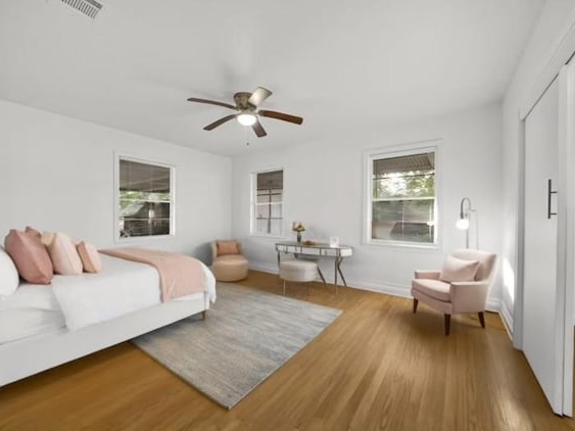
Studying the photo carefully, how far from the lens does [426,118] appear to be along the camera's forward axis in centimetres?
351

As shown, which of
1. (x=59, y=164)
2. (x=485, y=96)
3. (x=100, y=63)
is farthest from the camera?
(x=59, y=164)

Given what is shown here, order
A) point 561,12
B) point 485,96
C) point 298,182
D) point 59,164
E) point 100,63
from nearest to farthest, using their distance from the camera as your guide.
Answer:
point 561,12
point 100,63
point 485,96
point 59,164
point 298,182

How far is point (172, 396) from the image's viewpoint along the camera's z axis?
1.69m

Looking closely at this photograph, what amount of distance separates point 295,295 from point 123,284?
2297 millimetres

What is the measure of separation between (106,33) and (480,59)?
10.5 feet

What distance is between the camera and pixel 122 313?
212 centimetres

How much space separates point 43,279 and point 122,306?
0.59 metres

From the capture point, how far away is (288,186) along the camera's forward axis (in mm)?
4969

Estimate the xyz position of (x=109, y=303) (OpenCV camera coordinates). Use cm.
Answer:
(-147, 73, 205)

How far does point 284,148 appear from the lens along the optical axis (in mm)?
5020

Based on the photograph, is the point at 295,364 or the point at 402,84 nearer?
the point at 295,364

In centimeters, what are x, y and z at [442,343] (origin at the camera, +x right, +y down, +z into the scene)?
(148, 122, 233)

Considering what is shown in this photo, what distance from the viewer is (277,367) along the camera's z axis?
1.99 meters

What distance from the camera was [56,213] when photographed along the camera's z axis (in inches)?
137

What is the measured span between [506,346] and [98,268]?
3869 mm

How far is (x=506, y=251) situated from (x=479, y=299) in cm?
74

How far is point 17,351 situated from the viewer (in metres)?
1.68

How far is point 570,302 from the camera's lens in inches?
56.2

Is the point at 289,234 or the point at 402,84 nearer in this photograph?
the point at 402,84

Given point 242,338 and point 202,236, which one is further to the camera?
point 202,236

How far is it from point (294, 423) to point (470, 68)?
129 inches

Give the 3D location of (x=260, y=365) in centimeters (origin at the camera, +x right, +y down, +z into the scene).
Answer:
(-22, 123, 202)
